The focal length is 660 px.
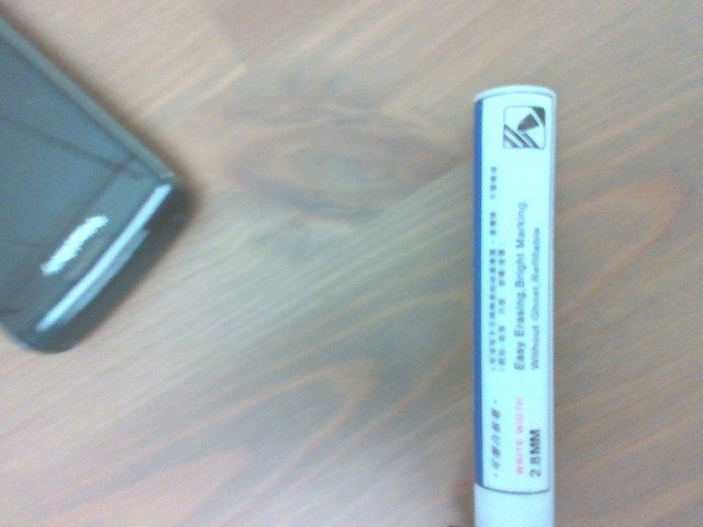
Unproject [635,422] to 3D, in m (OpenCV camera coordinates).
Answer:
(0.063, 0.037, 0.150)

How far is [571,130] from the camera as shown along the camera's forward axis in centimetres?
15.2

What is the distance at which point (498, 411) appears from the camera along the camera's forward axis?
12.9 cm

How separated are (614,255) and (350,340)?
0.207 ft

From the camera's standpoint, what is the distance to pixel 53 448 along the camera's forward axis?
166mm

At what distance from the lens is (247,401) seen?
16.0 cm

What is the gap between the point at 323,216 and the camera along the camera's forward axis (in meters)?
0.158

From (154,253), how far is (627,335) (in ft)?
0.360

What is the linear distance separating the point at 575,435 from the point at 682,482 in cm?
2.5

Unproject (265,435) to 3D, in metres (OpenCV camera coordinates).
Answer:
(-0.021, 0.043, 0.160)

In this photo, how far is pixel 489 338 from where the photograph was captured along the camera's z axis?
0.129 meters

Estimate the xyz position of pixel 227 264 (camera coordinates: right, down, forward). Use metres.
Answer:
(-0.030, 0.002, 0.160)

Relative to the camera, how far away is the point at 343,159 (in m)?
0.157

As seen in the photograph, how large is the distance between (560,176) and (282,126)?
0.065 m

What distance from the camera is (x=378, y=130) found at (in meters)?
0.156

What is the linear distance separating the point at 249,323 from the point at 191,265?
20 millimetres

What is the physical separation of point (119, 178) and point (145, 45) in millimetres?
38

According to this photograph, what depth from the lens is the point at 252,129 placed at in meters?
0.159
